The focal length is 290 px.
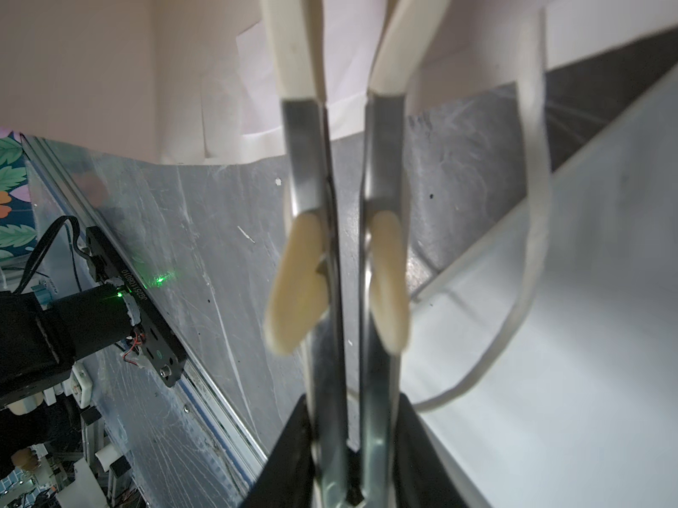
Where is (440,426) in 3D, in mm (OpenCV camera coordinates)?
(54, 86, 152)

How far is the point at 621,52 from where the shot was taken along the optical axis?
7.7 centimetres

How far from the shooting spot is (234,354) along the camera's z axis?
10.37 inches

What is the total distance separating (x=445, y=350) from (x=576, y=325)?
5.3cm

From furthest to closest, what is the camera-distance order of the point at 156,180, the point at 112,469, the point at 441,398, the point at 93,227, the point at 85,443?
the point at 85,443 > the point at 112,469 > the point at 93,227 > the point at 156,180 > the point at 441,398

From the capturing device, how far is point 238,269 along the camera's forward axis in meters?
0.223

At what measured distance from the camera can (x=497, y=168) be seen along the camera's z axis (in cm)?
10.5

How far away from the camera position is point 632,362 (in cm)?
9.5

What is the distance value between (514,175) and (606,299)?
0.168 ft

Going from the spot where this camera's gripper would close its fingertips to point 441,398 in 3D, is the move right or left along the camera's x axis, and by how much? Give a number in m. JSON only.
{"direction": "right", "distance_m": 0.049}

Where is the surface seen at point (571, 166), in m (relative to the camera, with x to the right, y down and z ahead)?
(0.076, -0.027, 0.089)

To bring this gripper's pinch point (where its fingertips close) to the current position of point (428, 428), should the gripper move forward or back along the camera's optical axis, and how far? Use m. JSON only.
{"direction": "forward", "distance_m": 0.062}

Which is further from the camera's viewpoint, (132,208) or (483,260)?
(132,208)

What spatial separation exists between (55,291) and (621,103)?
2.691 feet

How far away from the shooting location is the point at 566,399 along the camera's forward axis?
11.1 cm

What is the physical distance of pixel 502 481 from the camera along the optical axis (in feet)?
0.455

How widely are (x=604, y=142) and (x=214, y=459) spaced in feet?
1.418

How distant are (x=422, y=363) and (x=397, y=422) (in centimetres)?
7.2

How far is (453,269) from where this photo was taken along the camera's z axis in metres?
0.121

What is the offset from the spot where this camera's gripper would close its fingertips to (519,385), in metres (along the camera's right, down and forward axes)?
(0.074, 0.005, 0.025)

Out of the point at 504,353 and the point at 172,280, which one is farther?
the point at 172,280

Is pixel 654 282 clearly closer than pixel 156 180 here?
Yes

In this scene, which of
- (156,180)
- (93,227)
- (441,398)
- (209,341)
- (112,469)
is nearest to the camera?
(441,398)

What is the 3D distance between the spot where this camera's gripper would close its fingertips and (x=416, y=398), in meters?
0.076

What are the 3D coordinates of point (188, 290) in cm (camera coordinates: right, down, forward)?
(-14.2, 3.2, 28.1)

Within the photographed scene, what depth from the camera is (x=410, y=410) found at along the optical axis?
8.3 cm

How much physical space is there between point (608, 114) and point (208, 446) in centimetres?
43.0
